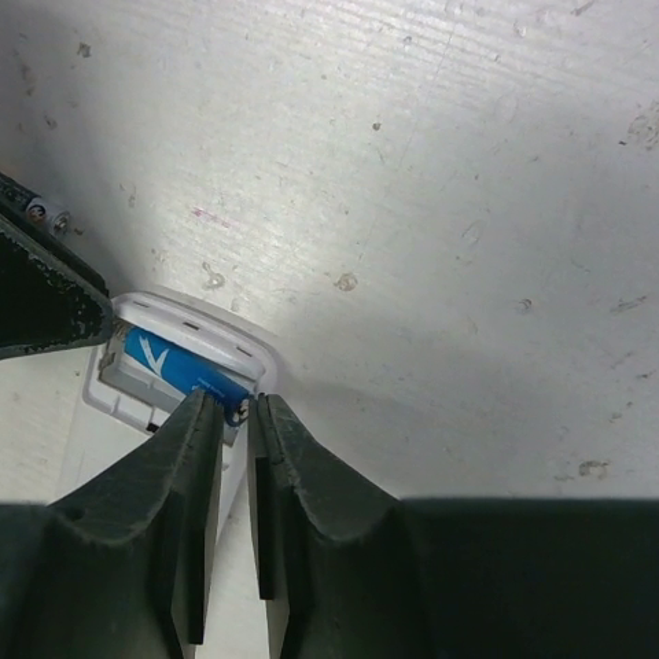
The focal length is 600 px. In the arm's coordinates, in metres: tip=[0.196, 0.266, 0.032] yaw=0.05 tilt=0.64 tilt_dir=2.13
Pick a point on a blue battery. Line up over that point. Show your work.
Blue battery: pixel (175, 364)
Where the gripper would land: (251, 381)
Offset right in the image ≈ -0.020 m
Offset up in the image ≈ 0.004 m
Image right, in the arm's axes = (cos(yaw), sin(yaw)) = (cos(0.05), sin(0.05)) = (0.999, 0.050)
Image up, in the arm's axes = (-sin(yaw), cos(yaw)) = (-0.050, 0.999)
Move = offset right × image right + offset up × image up = -0.020 × (0.999, 0.050) + 0.004 × (-0.050, 0.999) = (-0.020, 0.003) m
Goal = tip + move = (0.196, 0.266) + (-0.020, 0.003) = (0.176, 0.269) m
Length of the move = √((-0.020)² + 0.003²) = 0.02022 m
Lined up before moving (within 0.02 m)? 0.02022 ≥ 0.02, so no
